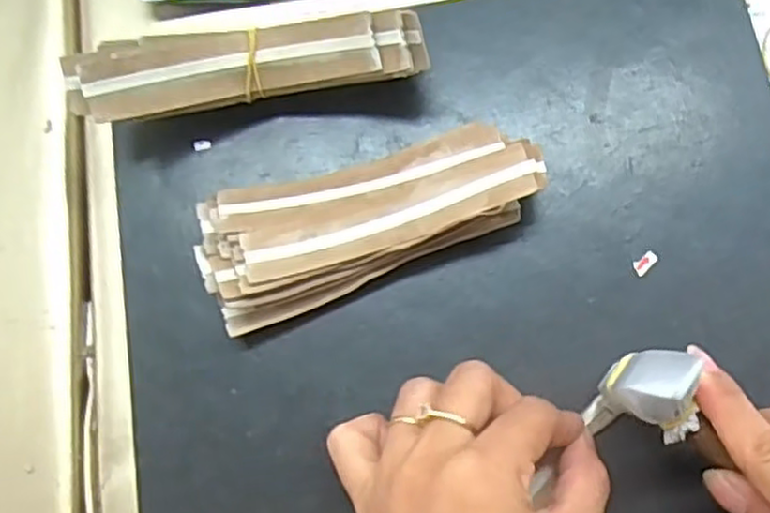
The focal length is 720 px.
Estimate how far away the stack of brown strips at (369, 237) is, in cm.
30.4
